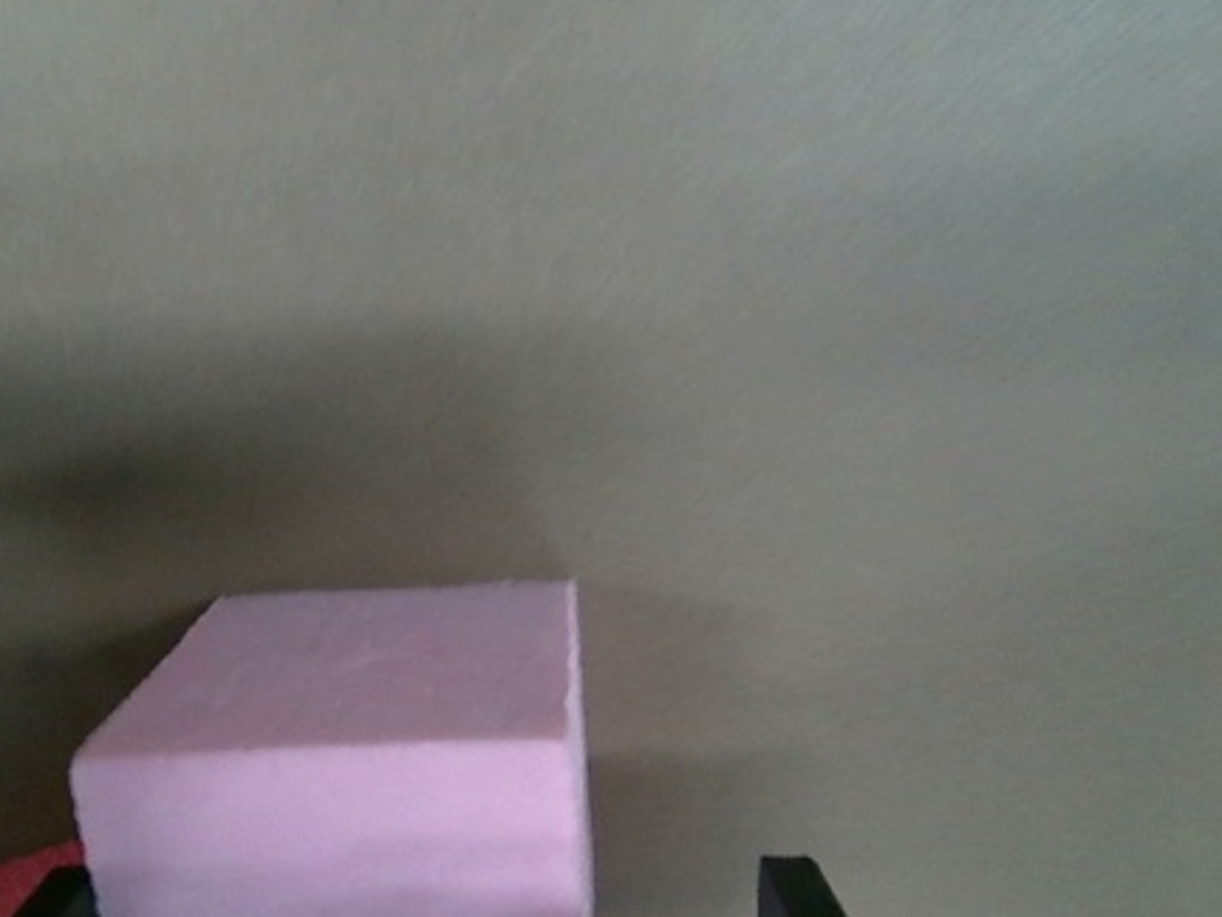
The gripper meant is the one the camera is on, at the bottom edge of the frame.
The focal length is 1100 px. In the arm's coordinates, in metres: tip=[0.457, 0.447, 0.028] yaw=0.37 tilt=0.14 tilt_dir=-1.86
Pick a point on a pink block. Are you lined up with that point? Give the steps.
Pink block: pixel (349, 887)
Spot straight below the gripper: (438, 881)
Gap right in the image ≈ -0.006 m
Gap up in the image ≈ 0.021 m
Image right, in the arm's axes = (cos(yaw), sin(yaw)) = (cos(0.37), sin(0.37)) = (0.932, 0.362)
Image up, in the arm's axes = (-sin(yaw), cos(yaw)) = (-0.362, 0.932)
Move = gap right × image right + gap up × image up = -0.006 × (0.932, 0.362) + 0.021 × (-0.362, 0.932) = (-0.013, 0.017) m
Target = tip + move = (0.457, 0.447) + (-0.013, 0.017) = (0.444, 0.464) m
Distance to move = √((-0.013)² + 0.017²) = 0.021 m
Lined up (within 0.02 m)? 0.021 ≥ 0.02, so no
